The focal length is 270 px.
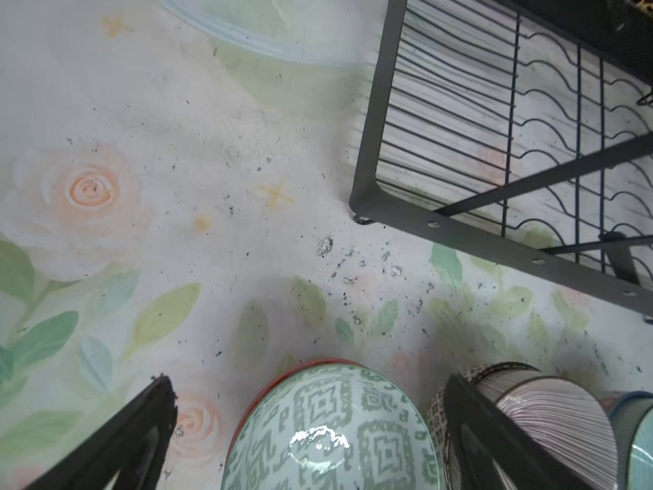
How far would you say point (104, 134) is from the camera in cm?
20.1

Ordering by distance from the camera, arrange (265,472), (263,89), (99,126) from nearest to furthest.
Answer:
(265,472), (99,126), (263,89)

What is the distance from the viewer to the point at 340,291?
9.44 inches

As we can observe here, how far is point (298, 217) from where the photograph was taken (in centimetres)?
23.7

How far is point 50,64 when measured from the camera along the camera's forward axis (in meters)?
0.196

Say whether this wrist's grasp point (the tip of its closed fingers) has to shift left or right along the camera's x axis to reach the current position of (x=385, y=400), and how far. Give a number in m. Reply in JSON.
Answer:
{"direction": "right", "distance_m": 0.043}

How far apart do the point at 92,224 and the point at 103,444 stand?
0.185m

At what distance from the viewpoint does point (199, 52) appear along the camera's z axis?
231 millimetres

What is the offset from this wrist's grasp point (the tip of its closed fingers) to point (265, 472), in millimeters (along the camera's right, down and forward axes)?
(-32, 84, 78)

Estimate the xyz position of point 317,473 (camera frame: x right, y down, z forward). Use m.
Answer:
(-0.006, 0.142, 0.188)

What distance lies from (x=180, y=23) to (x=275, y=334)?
0.264 metres

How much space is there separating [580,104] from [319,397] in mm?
401

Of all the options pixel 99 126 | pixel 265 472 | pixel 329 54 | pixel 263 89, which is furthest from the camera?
pixel 329 54

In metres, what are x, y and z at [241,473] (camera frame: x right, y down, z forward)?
(-0.047, 0.119, 0.154)

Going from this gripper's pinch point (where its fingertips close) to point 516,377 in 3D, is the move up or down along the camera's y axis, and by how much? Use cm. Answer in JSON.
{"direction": "down", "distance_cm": 3.1}

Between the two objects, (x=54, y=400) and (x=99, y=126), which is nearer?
(x=54, y=400)

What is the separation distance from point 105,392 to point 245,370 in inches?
3.66

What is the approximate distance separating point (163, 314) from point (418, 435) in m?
0.186

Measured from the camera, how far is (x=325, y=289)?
23.6cm

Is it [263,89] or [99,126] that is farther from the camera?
[263,89]

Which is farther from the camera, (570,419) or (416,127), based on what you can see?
(416,127)

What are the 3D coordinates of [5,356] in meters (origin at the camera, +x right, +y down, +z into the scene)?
(-0.210, 0.068, 0.169)

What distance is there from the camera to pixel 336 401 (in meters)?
0.194

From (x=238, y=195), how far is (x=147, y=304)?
103 millimetres

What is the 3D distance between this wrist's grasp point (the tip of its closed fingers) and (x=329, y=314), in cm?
13.9

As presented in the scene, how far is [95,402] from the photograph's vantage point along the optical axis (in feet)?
0.591

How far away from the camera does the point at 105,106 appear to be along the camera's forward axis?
20.4 centimetres
